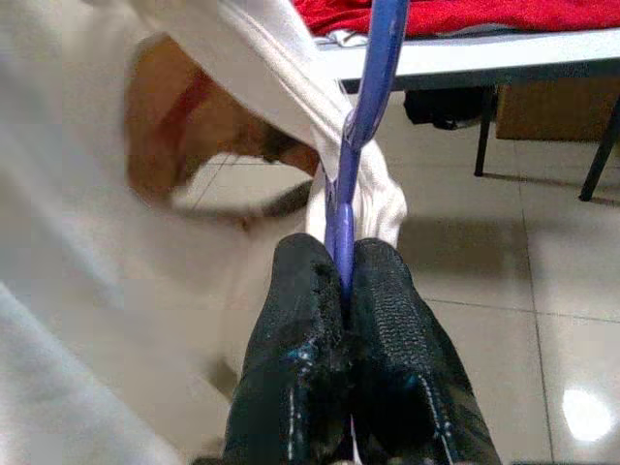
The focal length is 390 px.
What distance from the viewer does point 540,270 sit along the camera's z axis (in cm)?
95.8

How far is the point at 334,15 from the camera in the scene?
470mm

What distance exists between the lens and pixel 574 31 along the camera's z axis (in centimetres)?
36.7

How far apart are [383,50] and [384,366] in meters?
0.05

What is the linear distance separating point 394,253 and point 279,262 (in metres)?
0.03

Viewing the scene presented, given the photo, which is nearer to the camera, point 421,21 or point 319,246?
point 319,246

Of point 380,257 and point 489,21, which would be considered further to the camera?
point 489,21

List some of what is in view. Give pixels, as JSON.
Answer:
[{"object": "purple hanger", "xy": [356, 144]}]

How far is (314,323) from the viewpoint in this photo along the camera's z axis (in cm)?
6.1

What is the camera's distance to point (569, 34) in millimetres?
363

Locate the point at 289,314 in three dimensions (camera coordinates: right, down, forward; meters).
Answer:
(-0.003, 0.013, 0.063)

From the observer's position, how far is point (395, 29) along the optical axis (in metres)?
0.06

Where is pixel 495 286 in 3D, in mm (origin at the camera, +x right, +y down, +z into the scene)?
(465, 132, 958)

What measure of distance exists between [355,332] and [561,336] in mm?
980

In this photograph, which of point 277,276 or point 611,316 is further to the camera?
point 611,316

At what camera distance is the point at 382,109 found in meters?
0.07

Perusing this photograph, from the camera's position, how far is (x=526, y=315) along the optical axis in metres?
0.89

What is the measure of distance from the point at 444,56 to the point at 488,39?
54 mm
